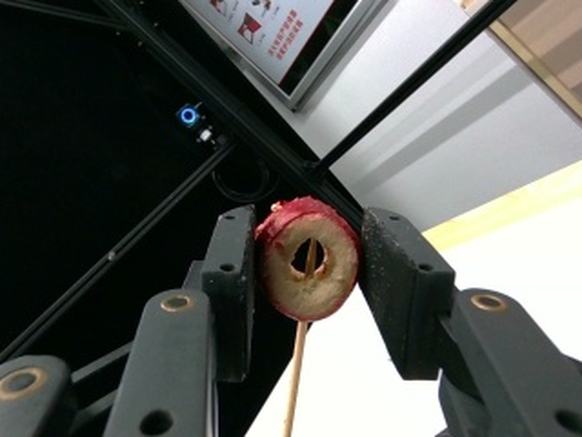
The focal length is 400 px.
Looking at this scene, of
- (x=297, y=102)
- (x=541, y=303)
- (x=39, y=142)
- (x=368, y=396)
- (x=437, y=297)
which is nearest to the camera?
(x=437, y=297)

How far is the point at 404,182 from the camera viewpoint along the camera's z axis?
1.755 meters

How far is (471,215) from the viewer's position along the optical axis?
19.53 inches

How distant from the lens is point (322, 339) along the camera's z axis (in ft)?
1.824

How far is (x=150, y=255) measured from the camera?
4.359 ft

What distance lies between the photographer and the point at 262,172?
1613mm

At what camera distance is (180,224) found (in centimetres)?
142.0

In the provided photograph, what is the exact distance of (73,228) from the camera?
1.240 m

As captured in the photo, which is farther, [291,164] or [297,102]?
[297,102]

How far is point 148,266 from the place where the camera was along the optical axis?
131.7cm

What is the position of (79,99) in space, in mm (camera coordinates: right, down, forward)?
(-751, -423, 1366)

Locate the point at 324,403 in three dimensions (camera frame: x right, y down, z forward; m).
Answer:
(0.036, 0.197, 0.421)

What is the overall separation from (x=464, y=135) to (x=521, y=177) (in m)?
0.258

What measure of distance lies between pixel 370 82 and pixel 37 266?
4.420 feet

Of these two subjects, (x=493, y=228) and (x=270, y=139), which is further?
(x=270, y=139)

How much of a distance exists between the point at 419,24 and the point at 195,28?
2.641ft

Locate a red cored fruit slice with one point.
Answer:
[308, 261]

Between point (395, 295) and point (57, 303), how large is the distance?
4.138 ft
